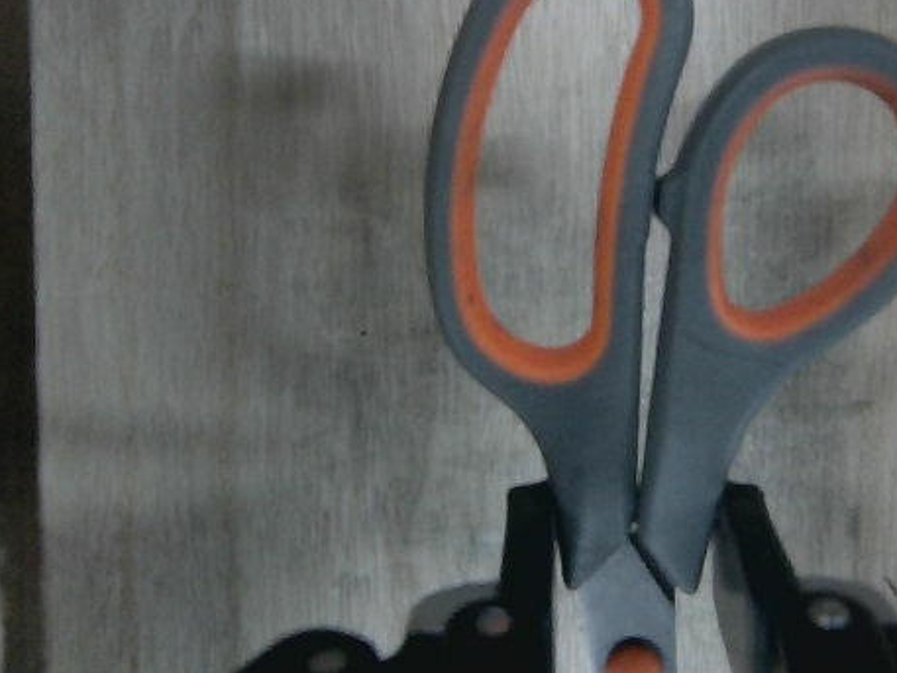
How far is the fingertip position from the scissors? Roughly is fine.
1 centimeter
